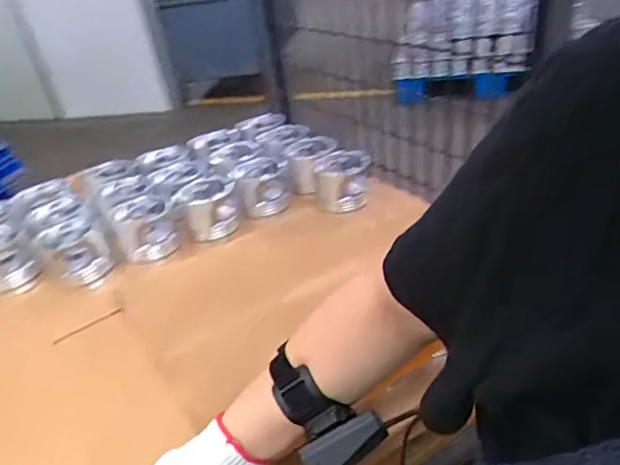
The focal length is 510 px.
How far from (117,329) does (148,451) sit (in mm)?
185

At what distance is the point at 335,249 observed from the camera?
843 mm

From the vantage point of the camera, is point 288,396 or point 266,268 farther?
point 266,268

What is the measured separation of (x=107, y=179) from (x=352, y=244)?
18.58 inches

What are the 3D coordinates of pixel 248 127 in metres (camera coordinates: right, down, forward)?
(-0.133, -0.228, 1.107)

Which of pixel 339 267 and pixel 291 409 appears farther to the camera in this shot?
pixel 339 267

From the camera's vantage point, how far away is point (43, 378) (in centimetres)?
70.0

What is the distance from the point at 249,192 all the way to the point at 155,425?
395mm

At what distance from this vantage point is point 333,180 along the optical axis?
86.4 centimetres

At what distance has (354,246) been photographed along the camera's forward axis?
33.45 inches

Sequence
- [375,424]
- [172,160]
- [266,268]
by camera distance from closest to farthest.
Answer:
[375,424], [266,268], [172,160]

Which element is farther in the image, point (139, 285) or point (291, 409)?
point (139, 285)

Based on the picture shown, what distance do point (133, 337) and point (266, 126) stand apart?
1.828 ft

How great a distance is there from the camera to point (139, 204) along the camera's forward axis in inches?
33.05

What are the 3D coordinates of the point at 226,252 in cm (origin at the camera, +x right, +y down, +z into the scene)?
(-13.7, 3.3, 83.2)

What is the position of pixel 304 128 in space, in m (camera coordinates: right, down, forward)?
(-0.012, -0.217, 1.058)

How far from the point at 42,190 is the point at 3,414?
426 mm

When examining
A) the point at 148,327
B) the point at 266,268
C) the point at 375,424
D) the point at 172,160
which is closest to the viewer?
the point at 375,424

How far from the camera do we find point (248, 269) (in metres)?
0.808

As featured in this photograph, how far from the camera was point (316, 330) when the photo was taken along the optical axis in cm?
41.0

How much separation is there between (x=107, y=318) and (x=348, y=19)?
2.972 feet

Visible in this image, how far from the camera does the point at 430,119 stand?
84.2 centimetres

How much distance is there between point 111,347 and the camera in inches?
28.60
